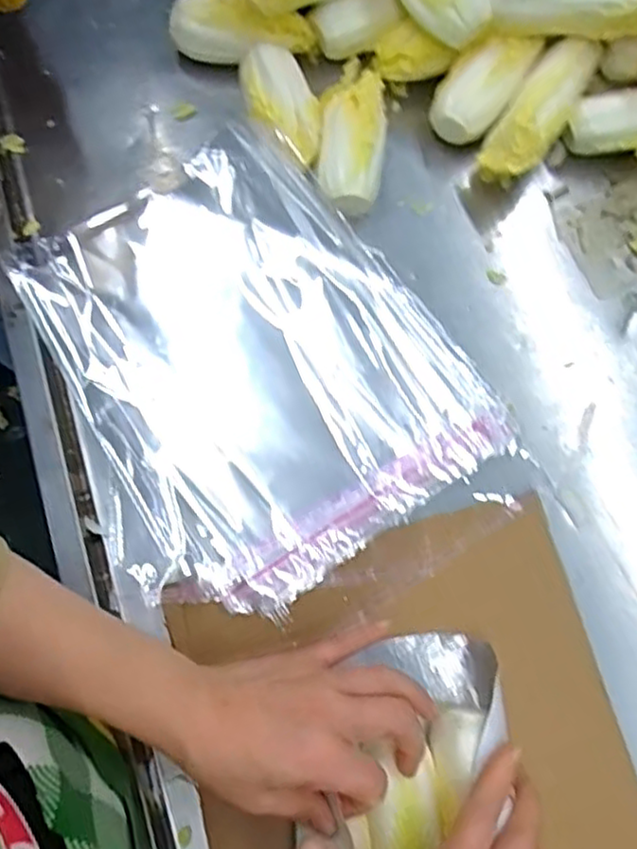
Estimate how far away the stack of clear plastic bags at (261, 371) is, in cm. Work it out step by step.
Opposite edges: (25, 244), (285, 614)
True size ≈ 32.9 cm
Apparent size = √((285 - 25)² + (614 - 244)²) = 452 px
Focal length ≈ 680 px
Depth = focal length · true size / apparent size = 680 · 32.9 / 452 = 49.5 cm
